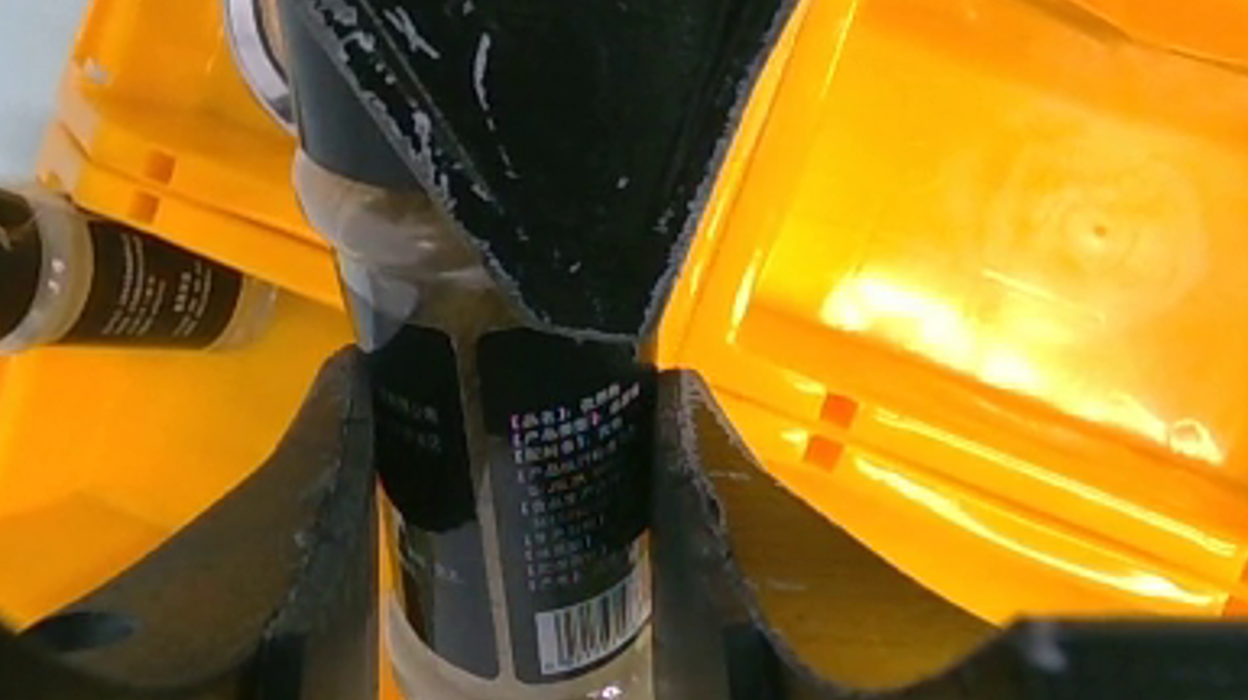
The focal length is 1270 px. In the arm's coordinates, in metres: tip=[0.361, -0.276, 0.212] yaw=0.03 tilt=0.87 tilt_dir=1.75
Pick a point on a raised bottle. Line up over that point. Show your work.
Raised bottle: pixel (520, 500)
Where the gripper would land: (530, 400)
Offset right in the picture ≈ 0.002 m
Offset up in the picture ≈ -0.009 m
Picture right, in the arm's axes = (cos(yaw), sin(yaw)) = (cos(0.03), sin(0.03)) = (1.000, 0.030)
Picture up, in the arm's axes = (-sin(yaw), cos(yaw)) = (-0.030, 1.000)
Move = offset right × picture right + offset up × picture up = 0.002 × (1.000, 0.030) + (-0.009) × (-0.030, 1.000) = (0.002, -0.009) m
New position = tip + move = (0.361, -0.276) + (0.002, -0.009) = (0.363, -0.285) m
Distance to move = √(0.002² + (-0.009)²) = 0.009 m
Lined up to begin with (within 0.02 m)? 0.009 < 0.02, so yes
